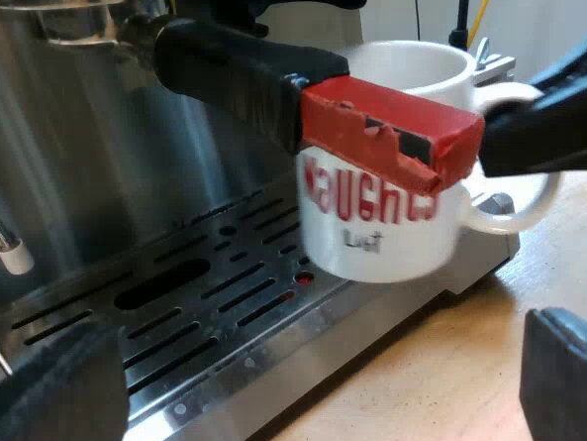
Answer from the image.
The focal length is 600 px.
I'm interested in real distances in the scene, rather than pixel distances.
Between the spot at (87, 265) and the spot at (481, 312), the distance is 236 millimetres.
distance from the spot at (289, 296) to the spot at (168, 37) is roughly 150 millimetres
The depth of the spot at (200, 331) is 290 millimetres.
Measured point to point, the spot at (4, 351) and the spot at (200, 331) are 92 millimetres apart.
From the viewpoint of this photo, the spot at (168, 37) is 208 millimetres away.
